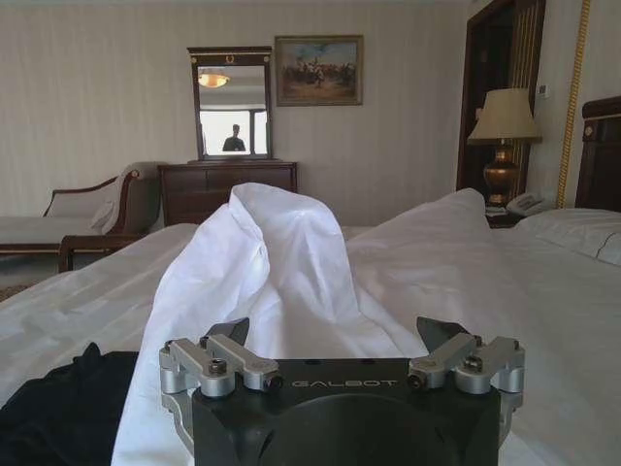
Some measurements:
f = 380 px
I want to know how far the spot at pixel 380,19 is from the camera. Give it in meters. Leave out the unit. 3.4
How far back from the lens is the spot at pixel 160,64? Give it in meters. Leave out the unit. 3.5
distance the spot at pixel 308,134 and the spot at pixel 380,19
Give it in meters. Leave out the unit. 1.2
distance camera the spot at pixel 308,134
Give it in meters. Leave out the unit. 3.6
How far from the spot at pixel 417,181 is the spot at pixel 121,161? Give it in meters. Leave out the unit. 2.9
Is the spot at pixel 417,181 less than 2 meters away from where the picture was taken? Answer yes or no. No
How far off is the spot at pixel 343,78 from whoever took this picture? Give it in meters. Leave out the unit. 3.5
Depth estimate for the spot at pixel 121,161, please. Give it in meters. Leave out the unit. 3.7
